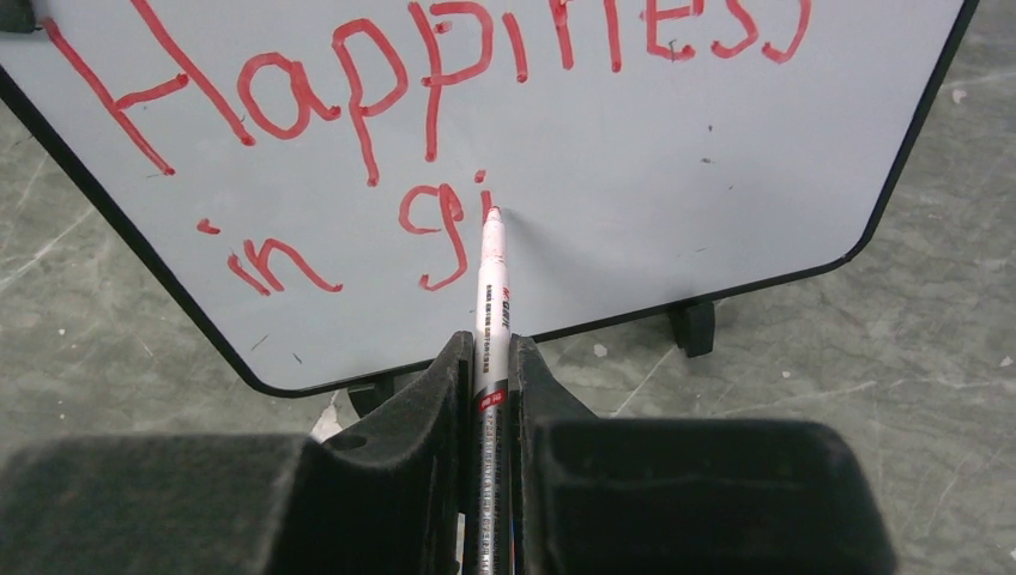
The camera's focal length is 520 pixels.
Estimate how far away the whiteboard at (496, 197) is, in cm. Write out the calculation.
Physical size ≈ 30.9 cm
Edges: (90, 197), (887, 197)
Size in pixels = 887 - 90 = 797 px
Distance = focal length × physical size / size in pixels = 520 × 30.9 / 797 = 20.2 cm
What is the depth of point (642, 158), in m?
0.194
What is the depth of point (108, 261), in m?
0.283
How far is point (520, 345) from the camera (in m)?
0.139
